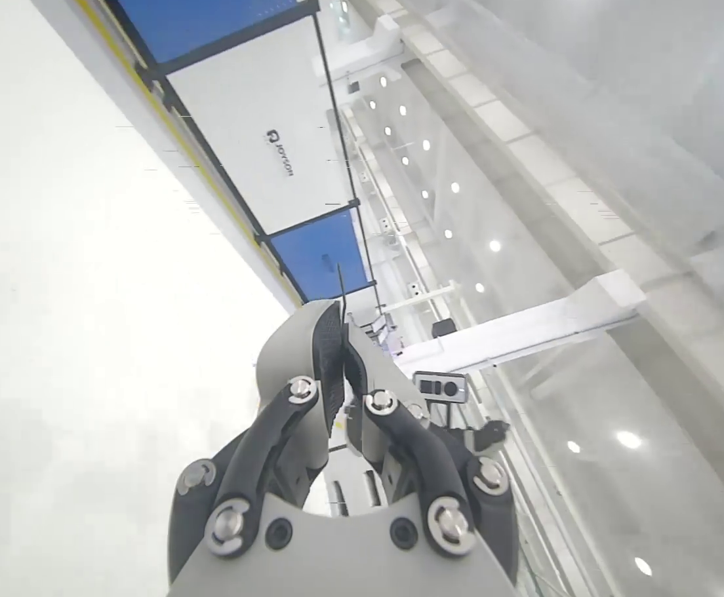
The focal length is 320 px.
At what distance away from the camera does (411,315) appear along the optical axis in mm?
5736

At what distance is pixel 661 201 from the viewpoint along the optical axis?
9.357ft

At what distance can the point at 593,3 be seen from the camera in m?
2.93

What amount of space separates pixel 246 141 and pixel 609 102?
3.35m

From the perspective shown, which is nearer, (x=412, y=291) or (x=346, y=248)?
(x=346, y=248)

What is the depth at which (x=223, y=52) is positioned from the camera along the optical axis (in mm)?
1662

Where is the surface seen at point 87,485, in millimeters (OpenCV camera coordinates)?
(-180, 122, 169)

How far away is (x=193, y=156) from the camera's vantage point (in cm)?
205.5

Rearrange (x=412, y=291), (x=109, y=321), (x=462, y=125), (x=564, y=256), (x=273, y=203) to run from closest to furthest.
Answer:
(x=109, y=321) < (x=273, y=203) < (x=564, y=256) < (x=462, y=125) < (x=412, y=291)

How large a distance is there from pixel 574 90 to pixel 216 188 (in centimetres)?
370.5

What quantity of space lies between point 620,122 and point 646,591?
16.401 feet

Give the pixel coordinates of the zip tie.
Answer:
[340,286]

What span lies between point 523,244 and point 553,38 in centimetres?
221.3

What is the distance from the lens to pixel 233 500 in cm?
6.0

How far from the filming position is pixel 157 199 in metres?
0.38

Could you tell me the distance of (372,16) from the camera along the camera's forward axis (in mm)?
5615

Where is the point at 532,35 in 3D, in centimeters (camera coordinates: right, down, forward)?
(189.0, -293.5, 362.1)

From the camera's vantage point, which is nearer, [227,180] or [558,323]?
[227,180]
